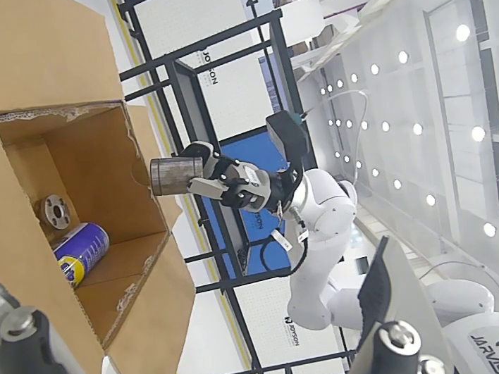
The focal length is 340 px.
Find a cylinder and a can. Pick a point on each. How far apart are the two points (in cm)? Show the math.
Cylinder: pixel (169, 175), depth ≈ 44.9 cm
Can: pixel (82, 250), depth ≈ 48.2 cm
Difference across the image ≈ 16.6 cm
Depth difference = 48.2 − 44.9 = 3.3 cm
Total distance = √(difference across the image² + depth difference²) = √(16.6² + 3.3²) = 16.9 cm
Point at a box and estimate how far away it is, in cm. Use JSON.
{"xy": [63, 74], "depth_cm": 36.2}
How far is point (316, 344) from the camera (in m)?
3.643
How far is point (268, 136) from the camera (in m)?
3.158
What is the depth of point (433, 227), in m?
5.426
